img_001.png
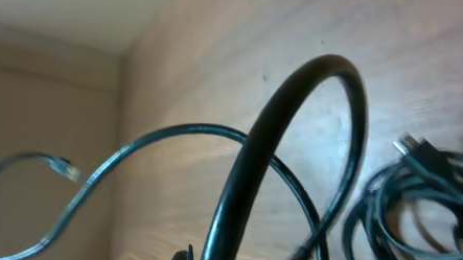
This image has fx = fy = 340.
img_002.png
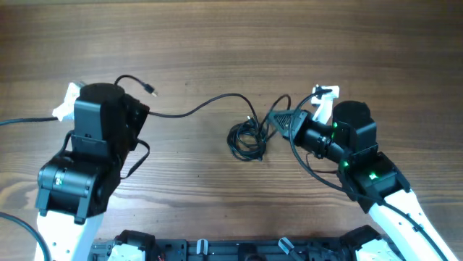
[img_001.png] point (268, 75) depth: 44.1 centimetres
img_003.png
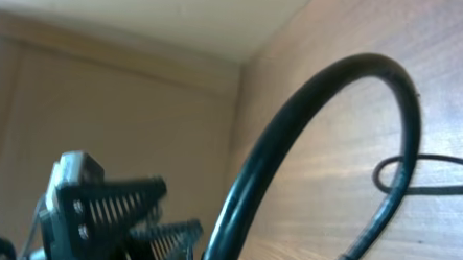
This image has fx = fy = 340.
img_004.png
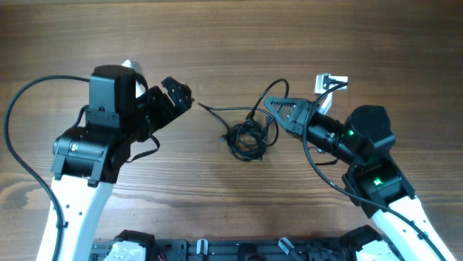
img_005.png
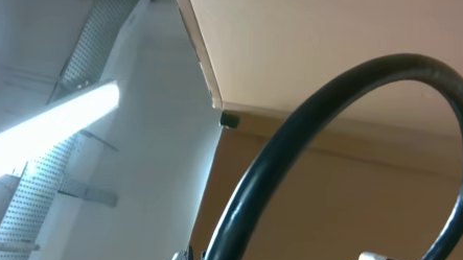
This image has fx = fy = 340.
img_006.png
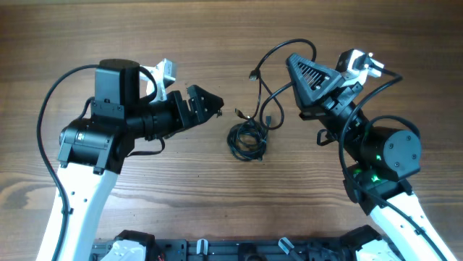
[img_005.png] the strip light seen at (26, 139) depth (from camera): 187.9 centimetres
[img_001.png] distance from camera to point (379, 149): 30.7 centimetres
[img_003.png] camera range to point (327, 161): 56.1 centimetres
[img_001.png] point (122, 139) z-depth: 89.2 centimetres
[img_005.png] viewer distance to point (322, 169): 102.7 centimetres
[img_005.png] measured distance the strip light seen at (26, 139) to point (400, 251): 192.5 centimetres
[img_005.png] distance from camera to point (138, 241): 253.6 centimetres
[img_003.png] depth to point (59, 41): 94.8 centimetres
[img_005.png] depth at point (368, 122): 99.1 centimetres
